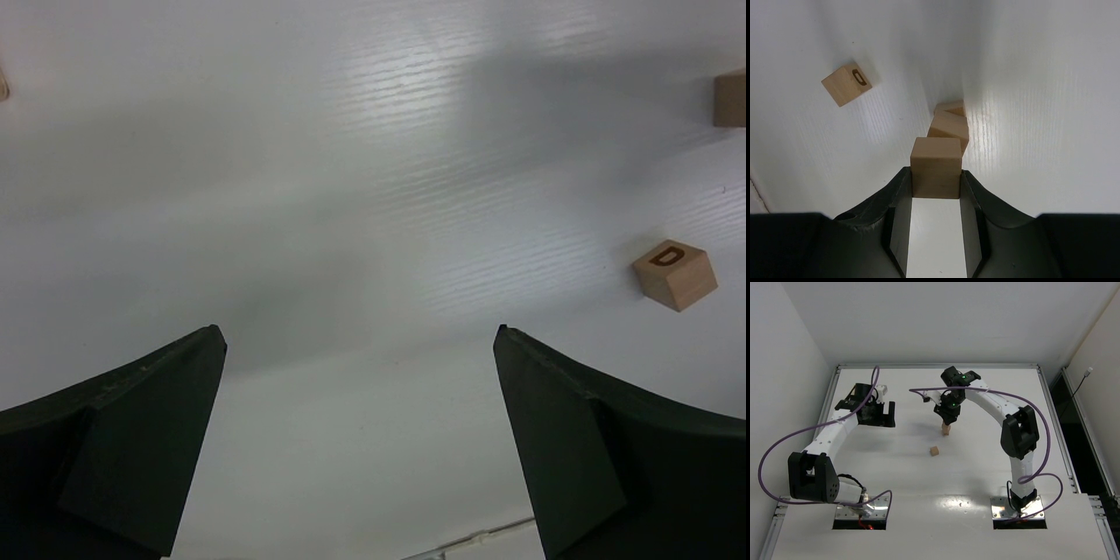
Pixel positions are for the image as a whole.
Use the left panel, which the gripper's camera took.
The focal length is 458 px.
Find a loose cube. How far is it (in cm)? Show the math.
Location: (674, 274)
Opposite edges: (644, 294), (706, 254)
Span in pixels = √((706 − 644)² + (294 − 254)²) = 74 px
Physical span ≈ 4.4 cm
Distance = focal length × physical span / span in pixels = 458 × 4.4 / 74 = 27.2 cm
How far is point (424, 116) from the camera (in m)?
0.24
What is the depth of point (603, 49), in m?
0.25
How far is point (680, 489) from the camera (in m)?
0.06
